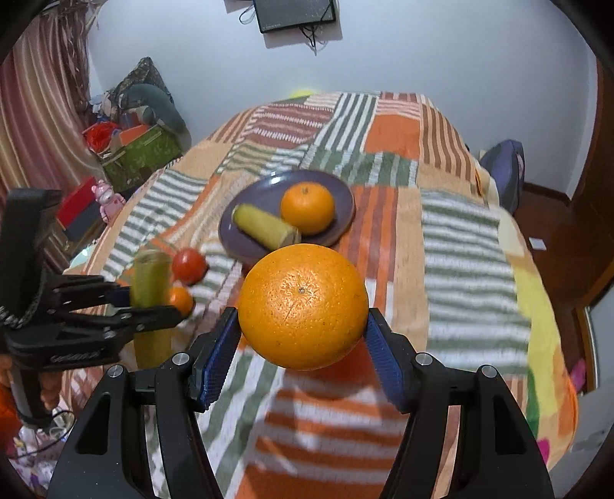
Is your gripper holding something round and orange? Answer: Yes, a round orange fruit is held between my gripper's fingers.
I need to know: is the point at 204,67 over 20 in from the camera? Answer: yes
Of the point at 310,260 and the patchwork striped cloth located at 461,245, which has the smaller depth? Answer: the point at 310,260
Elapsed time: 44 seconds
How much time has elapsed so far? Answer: 44 seconds
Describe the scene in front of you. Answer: I'm looking into a room with pale walls, where a bed or similar flat surface is covered by a striped patchwork cloth. An orange fruit is between my gripper's fingers, and behind it a dark round dish holds another orange fruit and a greenish-yellow elongated item. At the left, another black gripper is next to an upright yellow-green object, with a pile of assorted things and a curtain behind it.
